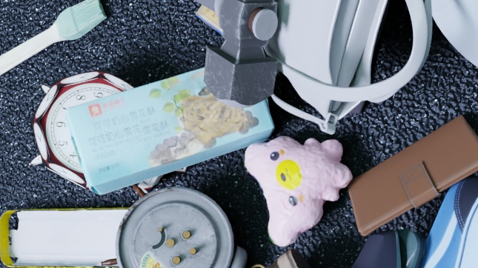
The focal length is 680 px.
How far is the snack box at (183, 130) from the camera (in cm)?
62.1
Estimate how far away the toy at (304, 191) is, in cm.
61.3
